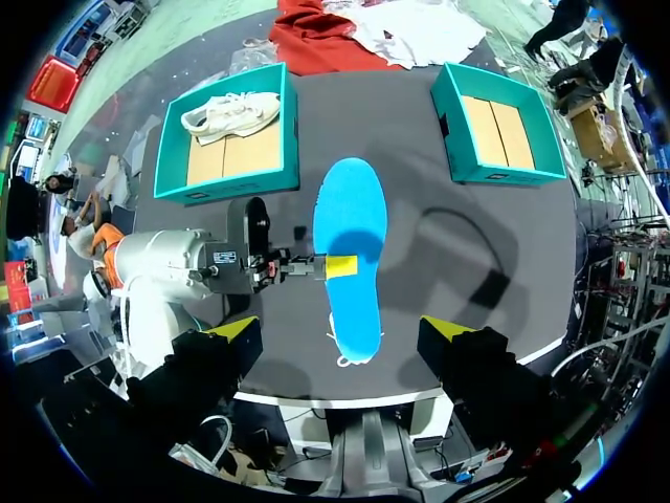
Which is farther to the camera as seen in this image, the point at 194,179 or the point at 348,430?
the point at 348,430

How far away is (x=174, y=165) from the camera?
1.576ft

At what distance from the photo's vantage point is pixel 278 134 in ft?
1.742

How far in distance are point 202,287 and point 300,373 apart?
1.508 feet

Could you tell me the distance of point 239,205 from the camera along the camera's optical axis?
0.731ft

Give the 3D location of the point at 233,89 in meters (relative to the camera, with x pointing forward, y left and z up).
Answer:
(0.449, 0.287, 0.411)

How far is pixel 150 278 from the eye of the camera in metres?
0.207

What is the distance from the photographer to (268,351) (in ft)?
1.804

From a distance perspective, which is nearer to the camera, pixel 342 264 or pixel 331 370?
pixel 342 264

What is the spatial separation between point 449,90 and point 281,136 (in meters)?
0.419

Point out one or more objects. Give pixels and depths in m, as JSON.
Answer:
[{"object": "insole", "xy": [351, 246], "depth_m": 0.258}]

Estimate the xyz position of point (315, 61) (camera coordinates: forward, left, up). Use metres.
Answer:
(1.290, 0.186, 1.385)

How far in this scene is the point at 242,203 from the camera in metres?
0.224

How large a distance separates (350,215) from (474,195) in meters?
0.447

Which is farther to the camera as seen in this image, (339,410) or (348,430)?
(339,410)

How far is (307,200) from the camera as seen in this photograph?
536 mm

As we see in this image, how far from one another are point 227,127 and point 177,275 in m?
0.456

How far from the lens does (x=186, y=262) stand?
214 mm
